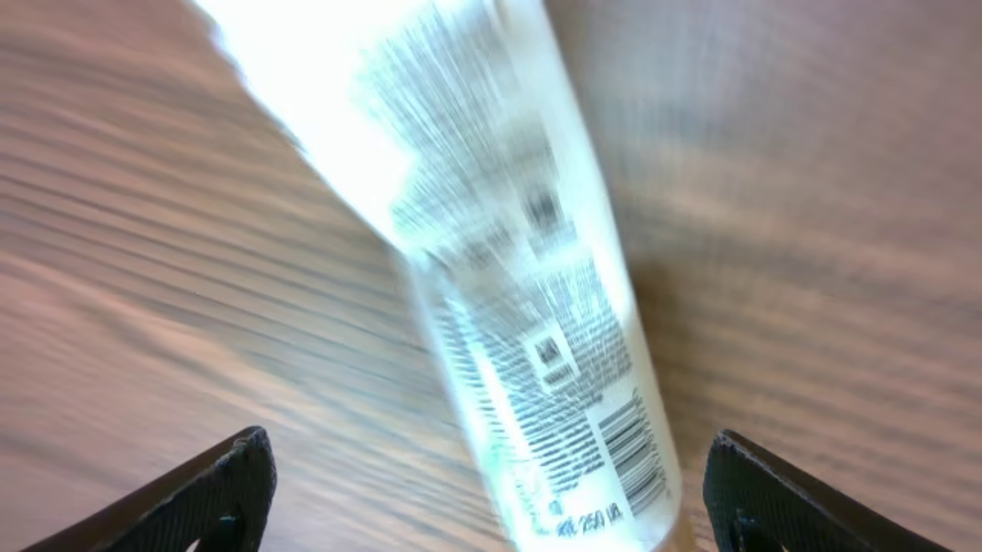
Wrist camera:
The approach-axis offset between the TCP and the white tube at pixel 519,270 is 15 mm.
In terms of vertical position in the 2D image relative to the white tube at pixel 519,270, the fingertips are further down.
